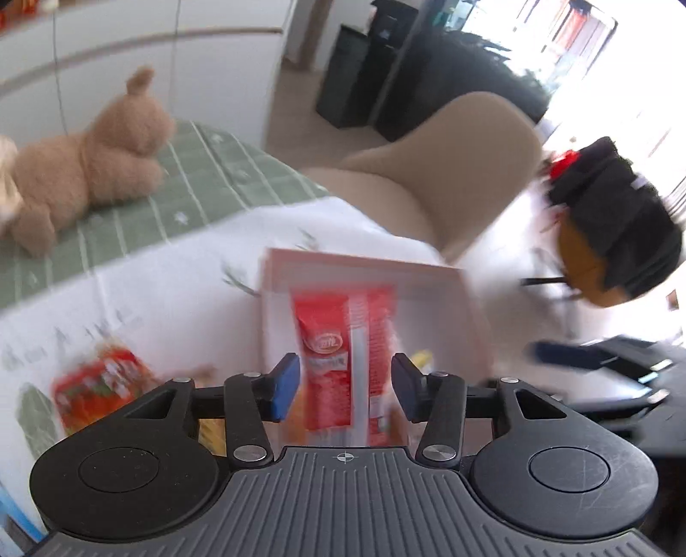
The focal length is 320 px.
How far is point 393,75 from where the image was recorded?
1.79m

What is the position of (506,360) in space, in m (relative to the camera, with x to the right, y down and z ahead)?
(0.786, 0.375, 1.369)

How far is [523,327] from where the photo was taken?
1.53 metres

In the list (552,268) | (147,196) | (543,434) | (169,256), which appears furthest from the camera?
(552,268)

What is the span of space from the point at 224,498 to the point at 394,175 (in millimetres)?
1084

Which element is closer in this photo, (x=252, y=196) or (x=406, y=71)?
(x=252, y=196)

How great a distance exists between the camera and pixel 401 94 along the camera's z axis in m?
1.97

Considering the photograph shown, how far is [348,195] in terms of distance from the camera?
0.94m

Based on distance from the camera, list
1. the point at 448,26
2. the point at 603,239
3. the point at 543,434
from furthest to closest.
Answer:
the point at 448,26, the point at 603,239, the point at 543,434

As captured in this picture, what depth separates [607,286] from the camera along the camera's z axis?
1.06 metres

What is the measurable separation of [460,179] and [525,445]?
2.957 ft

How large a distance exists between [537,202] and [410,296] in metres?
2.83

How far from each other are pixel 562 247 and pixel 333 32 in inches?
96.59

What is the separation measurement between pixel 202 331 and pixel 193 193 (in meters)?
0.18

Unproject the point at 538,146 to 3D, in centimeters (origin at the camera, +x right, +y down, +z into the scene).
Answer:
(50.8, -35.5, 66.5)

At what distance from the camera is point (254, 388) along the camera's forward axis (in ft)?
0.30

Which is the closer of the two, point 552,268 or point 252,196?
point 252,196

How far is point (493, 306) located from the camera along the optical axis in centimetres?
154.3

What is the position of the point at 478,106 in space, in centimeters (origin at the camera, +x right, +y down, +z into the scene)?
(39.8, -51.8, 77.8)

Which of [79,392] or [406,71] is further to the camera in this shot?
[406,71]

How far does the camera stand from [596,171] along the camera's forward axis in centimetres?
101.7

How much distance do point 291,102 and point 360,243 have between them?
219.4 cm

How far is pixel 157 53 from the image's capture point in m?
0.70
